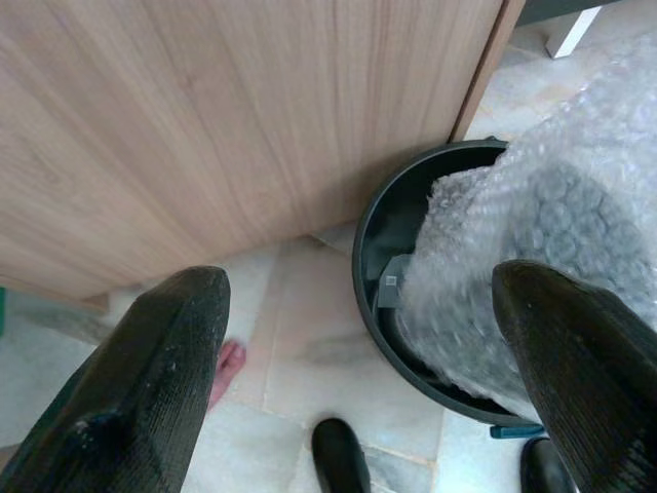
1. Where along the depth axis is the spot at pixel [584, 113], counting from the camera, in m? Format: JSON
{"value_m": 0.24}
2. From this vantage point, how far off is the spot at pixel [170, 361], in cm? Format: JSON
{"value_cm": 7}
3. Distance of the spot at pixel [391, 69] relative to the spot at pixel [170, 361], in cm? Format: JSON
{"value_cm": 33}
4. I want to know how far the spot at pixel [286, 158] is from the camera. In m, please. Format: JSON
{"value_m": 0.41}
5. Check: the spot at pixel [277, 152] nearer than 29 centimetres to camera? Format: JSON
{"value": false}
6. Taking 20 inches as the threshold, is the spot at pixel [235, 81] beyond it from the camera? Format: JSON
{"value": false}
